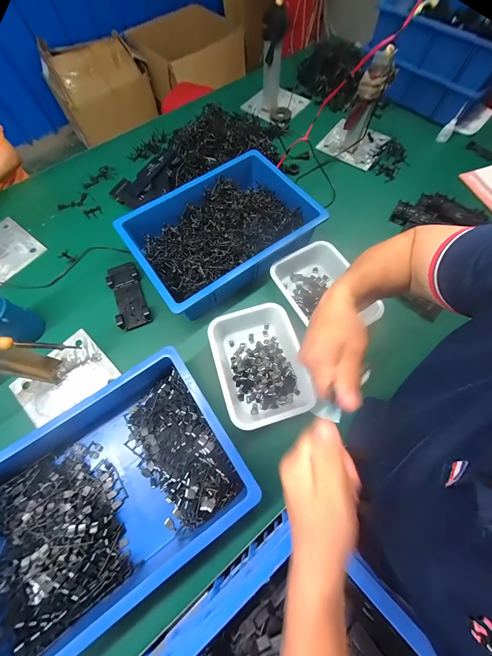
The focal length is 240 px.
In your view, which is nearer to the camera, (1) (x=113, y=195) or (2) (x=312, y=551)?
(2) (x=312, y=551)

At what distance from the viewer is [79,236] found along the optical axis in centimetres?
73.0

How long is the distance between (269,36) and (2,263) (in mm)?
1052

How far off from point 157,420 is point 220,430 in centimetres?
15.9

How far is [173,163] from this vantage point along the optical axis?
752 millimetres

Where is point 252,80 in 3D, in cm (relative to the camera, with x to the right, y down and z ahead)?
(2.2, -89.4, 85.8)

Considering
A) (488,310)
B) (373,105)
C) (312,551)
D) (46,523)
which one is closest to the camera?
(312,551)

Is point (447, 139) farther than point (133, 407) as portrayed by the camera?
Yes

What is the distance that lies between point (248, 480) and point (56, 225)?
0.882 meters

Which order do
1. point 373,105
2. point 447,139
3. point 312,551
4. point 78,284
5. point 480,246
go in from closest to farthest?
point 312,551 → point 480,246 → point 78,284 → point 373,105 → point 447,139

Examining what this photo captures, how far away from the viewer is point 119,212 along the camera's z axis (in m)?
0.745

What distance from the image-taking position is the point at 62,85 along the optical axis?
5.137 feet

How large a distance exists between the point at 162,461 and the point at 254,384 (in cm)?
24.1

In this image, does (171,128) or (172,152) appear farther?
(171,128)

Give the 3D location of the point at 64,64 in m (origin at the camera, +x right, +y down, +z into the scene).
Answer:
(-1.141, -1.659, 1.479)

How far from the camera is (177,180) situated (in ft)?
2.461

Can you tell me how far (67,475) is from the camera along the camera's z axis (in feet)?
1.605

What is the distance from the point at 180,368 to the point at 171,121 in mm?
921

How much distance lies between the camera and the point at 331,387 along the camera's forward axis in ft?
0.799

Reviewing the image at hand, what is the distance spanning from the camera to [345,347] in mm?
241

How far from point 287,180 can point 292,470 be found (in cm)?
67.8

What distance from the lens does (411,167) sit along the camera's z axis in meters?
0.843

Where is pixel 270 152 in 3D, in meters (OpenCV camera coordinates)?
(0.077, -0.547, 0.748)
